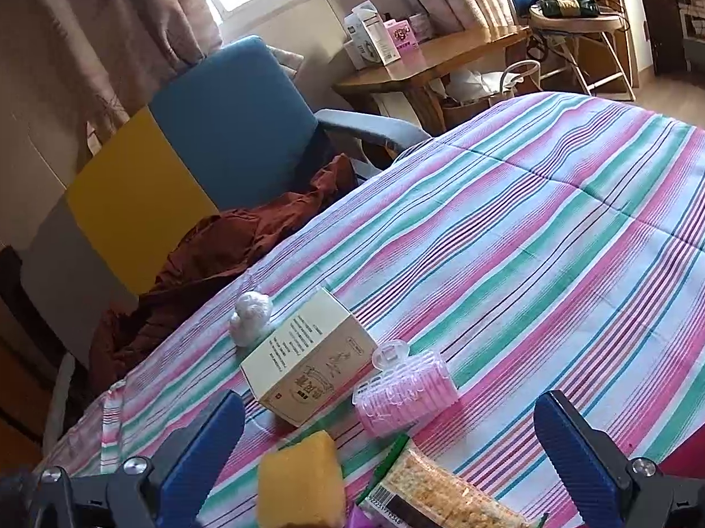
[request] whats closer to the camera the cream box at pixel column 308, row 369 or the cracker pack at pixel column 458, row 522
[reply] That would be the cracker pack.
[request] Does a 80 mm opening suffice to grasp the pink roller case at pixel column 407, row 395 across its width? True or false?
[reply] true
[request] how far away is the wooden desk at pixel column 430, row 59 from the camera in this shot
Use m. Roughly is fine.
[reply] Close to 0.84 m.
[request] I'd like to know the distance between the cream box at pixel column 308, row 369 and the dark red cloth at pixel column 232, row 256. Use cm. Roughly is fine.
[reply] That's roughly 39 cm.
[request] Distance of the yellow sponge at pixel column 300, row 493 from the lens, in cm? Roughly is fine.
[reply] I'd say 19 cm.
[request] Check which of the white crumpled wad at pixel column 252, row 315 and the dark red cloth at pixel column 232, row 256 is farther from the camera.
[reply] The dark red cloth, by depth.
